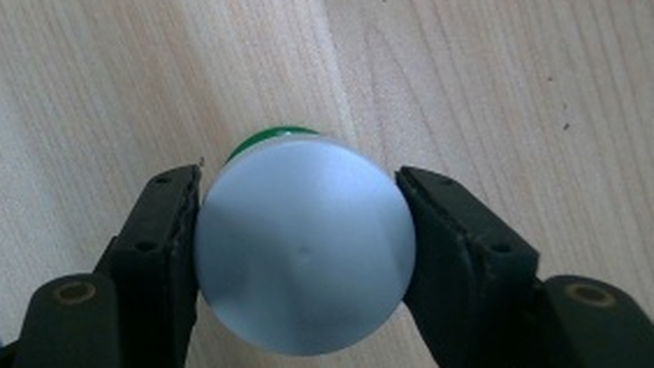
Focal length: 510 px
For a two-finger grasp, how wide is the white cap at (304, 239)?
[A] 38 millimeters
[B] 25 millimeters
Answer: A
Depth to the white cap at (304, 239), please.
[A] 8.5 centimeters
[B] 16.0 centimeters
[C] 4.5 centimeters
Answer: A
